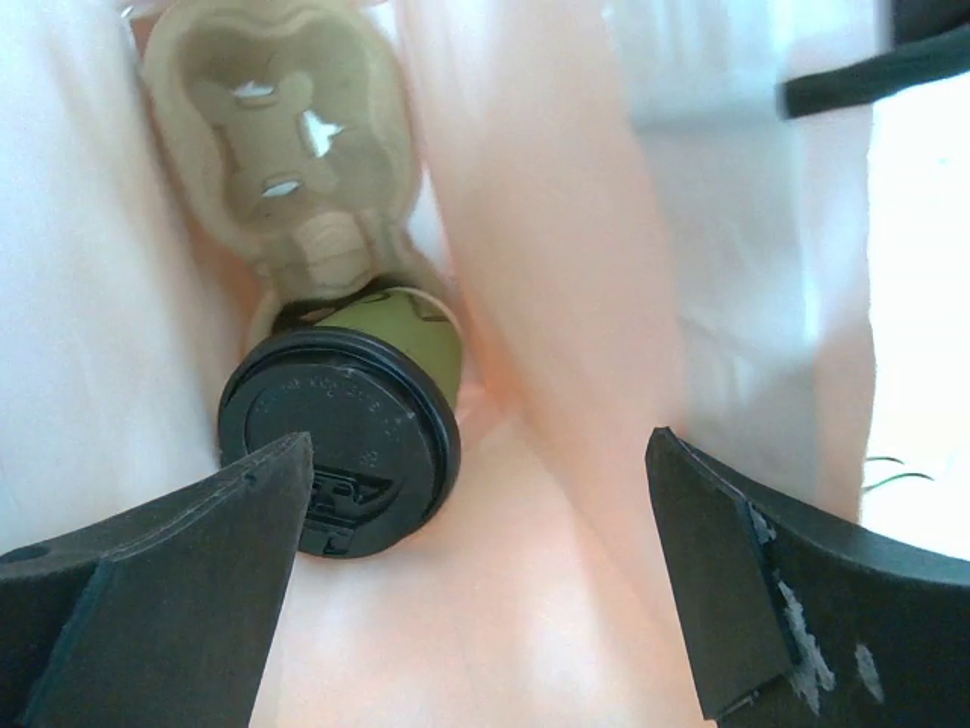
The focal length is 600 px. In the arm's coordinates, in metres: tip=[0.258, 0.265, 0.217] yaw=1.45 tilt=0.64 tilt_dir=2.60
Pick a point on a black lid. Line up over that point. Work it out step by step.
Black lid: at (379, 420)
Spot straight below the gripper: (433, 382)
Offset right in the image ≈ -0.019 m
Offset up in the image ≈ -0.012 m
Image right, in the arm's axes = (cos(yaw), sin(yaw)) = (cos(1.45), sin(1.45)) = (0.121, 0.993)
Image up, in the arm's axes = (-sin(yaw), cos(yaw)) = (-0.993, 0.121)
Move = offset right · image right + offset up · image up = -0.019 · (0.121, 0.993) + (-0.012) · (-0.993, 0.121) = (0.010, -0.020) m
New position = tip + move = (0.258, 0.265) + (0.010, -0.020) = (0.268, 0.245) m
Distance to move = √(0.010² + (-0.020)²) = 0.022 m
Lined up already (within 0.02 m)? 0.022 ≥ 0.02, so no
